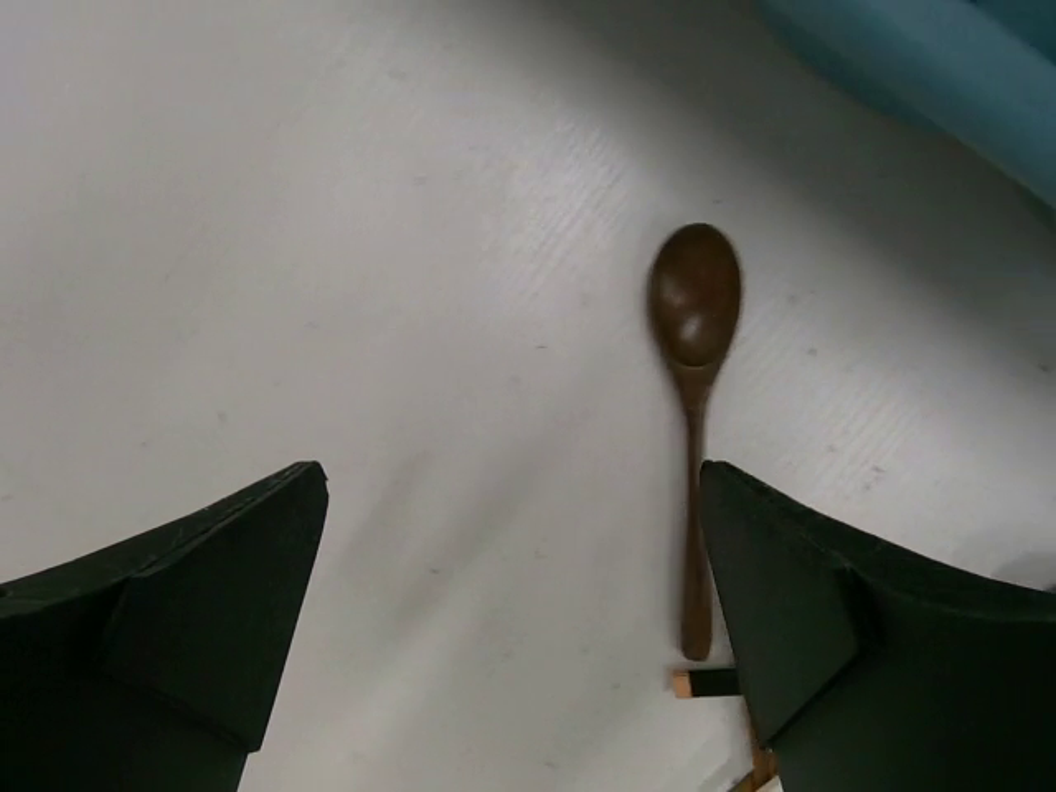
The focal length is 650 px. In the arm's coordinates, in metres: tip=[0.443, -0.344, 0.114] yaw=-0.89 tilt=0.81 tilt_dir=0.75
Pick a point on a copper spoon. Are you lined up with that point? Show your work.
Copper spoon: pixel (695, 276)
Where the gripper would land, going straight down: (533, 429)
Error right in the picture ≈ 0.055 m
Error up in the picture ≈ 0.054 m
Picture right, in the arm's axes = (cos(yaw), sin(yaw)) = (cos(-0.89), sin(-0.89)) = (0.629, -0.777)
Picture up, in the arm's axes = (-sin(yaw), cos(yaw)) = (0.777, 0.629)
Move = error right × picture right + error up × picture up = 0.055 × (0.629, -0.777) + 0.054 × (0.777, 0.629) = (0.077, -0.009) m
Goal = tip + move = (0.443, -0.344) + (0.077, -0.009) = (0.520, -0.353) m
Distance to move = √(0.077² + (-0.009)²) = 0.078 m
Lined up (within 0.02 m)? 0.078 ≥ 0.02, so no
